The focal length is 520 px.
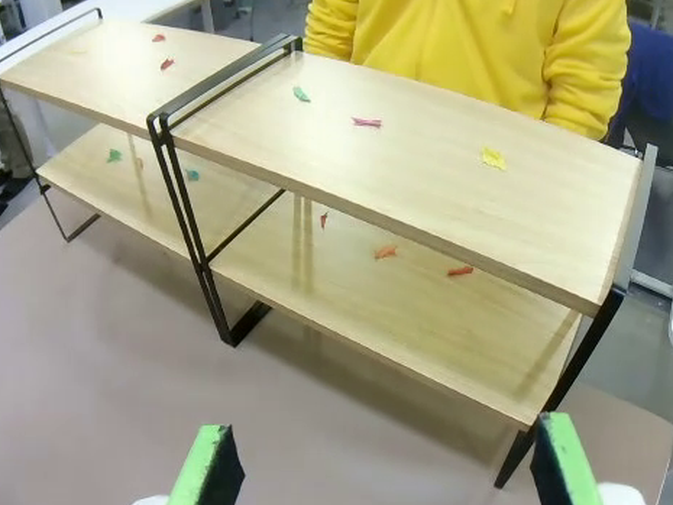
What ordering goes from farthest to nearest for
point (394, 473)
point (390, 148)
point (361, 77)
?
point (394, 473) > point (361, 77) > point (390, 148)

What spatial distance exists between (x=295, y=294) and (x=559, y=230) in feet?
0.975

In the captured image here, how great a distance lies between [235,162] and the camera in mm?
435

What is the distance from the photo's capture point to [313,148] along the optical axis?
435 mm

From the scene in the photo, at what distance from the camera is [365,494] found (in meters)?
0.558

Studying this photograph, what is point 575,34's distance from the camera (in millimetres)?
582

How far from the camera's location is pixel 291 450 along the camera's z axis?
0.599m

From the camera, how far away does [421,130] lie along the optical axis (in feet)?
1.474

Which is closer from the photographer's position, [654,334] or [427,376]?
[427,376]

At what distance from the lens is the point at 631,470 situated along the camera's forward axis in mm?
542

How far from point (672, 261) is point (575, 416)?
137.0cm

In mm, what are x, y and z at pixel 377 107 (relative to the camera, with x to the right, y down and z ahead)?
(37, -137, 480)

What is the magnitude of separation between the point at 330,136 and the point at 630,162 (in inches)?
10.70

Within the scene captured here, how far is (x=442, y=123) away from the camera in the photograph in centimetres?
45.8

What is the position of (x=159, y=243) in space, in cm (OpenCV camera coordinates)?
(-22.0, -1.2, 62.9)

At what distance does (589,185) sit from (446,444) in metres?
0.361

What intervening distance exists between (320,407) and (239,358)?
5.31 inches

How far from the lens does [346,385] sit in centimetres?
66.1

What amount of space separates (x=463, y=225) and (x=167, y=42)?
19.00 inches

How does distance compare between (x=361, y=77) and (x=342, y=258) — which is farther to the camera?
(x=342, y=258)

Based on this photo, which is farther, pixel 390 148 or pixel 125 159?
pixel 125 159

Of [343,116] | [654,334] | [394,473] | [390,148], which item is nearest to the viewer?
[390,148]

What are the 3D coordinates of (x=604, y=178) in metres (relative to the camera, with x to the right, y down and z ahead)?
(0.226, -0.066, 0.402)
